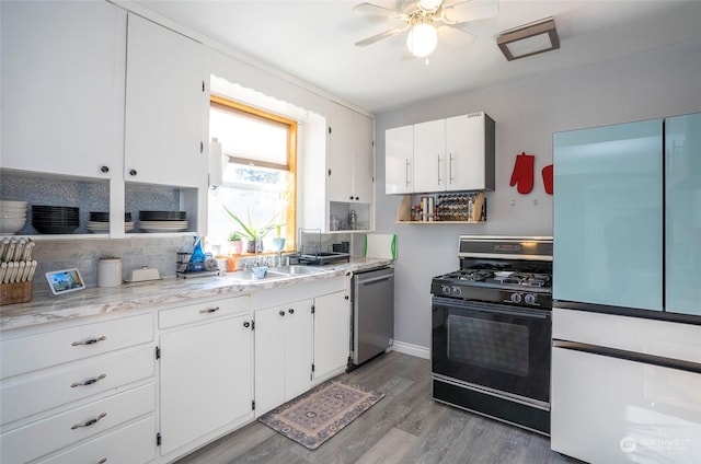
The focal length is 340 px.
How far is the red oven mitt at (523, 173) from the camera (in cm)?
297.1
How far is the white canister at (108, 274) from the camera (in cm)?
202.9
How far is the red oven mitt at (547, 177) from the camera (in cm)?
285.9
